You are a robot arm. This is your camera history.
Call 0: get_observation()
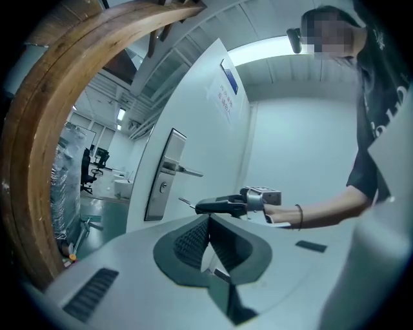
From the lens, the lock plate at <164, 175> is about 32.2 centimetres away.
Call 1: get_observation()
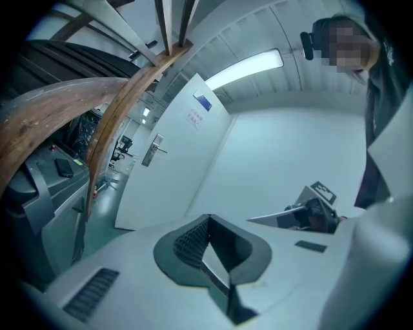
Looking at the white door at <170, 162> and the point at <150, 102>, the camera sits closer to the white door at <170, 162>.
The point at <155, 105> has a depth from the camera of 312.2 centimetres.
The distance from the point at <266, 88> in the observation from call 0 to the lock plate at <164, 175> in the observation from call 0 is 172.2 centimetres.
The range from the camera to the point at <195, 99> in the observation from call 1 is 103.4 centimetres.
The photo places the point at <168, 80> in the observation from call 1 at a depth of 159.7 centimetres.
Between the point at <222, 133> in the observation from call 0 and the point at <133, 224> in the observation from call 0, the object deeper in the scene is the point at <222, 133> in the observation from call 0.
